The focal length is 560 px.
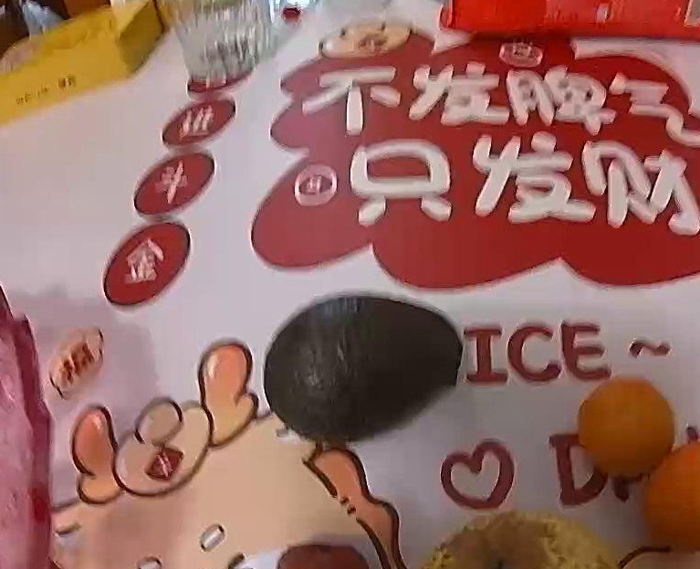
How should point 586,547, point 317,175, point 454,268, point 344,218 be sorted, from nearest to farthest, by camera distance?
point 586,547 < point 454,268 < point 344,218 < point 317,175

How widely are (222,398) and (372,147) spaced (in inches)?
7.07

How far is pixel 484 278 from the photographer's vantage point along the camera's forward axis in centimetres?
27.0

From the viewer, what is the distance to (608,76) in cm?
38.5

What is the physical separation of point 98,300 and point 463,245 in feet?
0.667

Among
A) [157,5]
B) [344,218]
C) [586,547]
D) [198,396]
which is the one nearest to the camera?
[586,547]

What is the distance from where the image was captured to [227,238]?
0.311 m

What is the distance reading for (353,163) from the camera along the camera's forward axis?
1.103 ft

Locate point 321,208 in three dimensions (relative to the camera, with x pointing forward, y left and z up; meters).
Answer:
(0.315, 0.017, 0.043)

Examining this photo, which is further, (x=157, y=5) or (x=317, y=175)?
(x=157, y=5)

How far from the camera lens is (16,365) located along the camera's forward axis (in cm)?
20.1

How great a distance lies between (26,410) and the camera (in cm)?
18.1

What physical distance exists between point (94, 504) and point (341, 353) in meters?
0.139

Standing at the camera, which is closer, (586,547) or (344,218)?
(586,547)

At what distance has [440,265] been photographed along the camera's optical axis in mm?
278

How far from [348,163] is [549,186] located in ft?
0.389

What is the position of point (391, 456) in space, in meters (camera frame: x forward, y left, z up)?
(0.220, -0.016, -0.069)

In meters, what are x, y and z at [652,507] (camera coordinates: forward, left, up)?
(0.169, -0.108, -0.078)

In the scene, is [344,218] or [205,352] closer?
[205,352]

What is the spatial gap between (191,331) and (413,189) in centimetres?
14.2

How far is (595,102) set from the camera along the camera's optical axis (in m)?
0.361

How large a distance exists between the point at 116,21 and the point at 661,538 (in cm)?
56.7

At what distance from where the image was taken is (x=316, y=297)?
27.6 centimetres
